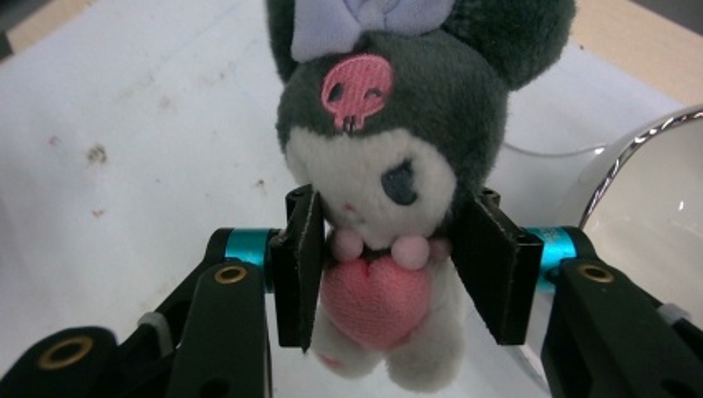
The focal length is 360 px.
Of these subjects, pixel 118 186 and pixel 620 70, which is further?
pixel 118 186

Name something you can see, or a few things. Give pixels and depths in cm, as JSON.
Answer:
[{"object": "shiny metal bowl", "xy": [664, 189], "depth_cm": 18.4}, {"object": "small plush toy", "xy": [390, 166], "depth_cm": 8.6}]

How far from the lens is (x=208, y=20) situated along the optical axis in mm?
342

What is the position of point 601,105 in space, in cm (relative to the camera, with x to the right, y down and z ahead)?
(17.2, -6.4, 24.6)

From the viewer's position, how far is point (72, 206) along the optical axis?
291 millimetres

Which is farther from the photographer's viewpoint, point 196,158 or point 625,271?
point 196,158

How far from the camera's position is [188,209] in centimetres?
27.2

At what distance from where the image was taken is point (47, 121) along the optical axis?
1.083ft

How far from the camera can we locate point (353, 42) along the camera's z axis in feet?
0.289

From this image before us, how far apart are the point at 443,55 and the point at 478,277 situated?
2.08 inches

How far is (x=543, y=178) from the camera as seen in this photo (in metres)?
0.224

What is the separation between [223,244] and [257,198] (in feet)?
0.620

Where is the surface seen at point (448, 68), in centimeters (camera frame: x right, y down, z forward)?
(2.3, -3.1, 8.5)

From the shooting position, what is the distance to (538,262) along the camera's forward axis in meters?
0.073

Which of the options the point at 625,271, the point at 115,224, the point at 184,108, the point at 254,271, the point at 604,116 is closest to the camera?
the point at 254,271

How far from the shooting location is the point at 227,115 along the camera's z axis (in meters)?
0.297

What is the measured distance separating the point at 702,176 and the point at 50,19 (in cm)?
57.8

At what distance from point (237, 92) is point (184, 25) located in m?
0.108
